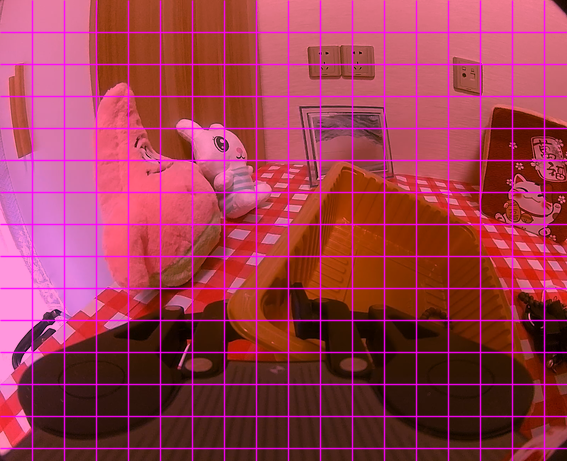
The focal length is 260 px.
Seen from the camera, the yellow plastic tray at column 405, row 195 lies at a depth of 11.9 in.
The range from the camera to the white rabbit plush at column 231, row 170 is 16.4 in.
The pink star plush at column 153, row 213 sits 9.5 in from the camera.
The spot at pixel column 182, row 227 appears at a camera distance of 10.2 in.
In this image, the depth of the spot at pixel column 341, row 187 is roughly 12.6 in.
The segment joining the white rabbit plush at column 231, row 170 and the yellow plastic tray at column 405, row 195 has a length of 10.5 in.
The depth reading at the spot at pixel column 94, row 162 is 9.7 in.
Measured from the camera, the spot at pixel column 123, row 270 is 8.2 in away.
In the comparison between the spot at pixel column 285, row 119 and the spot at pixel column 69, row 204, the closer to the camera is the spot at pixel column 69, row 204.
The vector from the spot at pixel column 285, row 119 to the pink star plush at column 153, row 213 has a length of 22.0 in.
